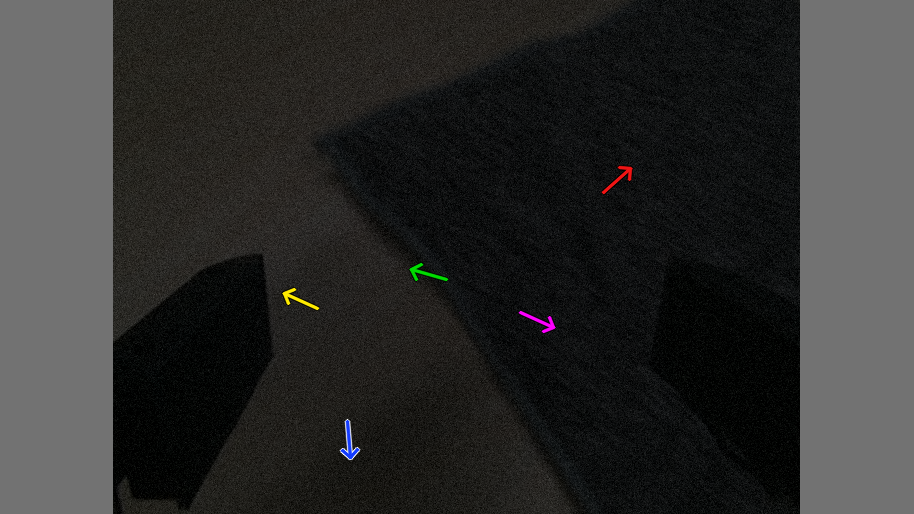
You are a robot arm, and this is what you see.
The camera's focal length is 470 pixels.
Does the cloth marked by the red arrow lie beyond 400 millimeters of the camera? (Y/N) N
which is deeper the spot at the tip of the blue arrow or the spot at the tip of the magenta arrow spot at the tip of the magenta arrow
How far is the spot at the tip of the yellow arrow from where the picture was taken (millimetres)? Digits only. 157
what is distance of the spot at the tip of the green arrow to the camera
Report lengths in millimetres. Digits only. 168
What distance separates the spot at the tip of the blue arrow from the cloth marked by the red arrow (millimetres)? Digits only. 157
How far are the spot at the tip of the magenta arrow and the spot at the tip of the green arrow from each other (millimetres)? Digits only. 54
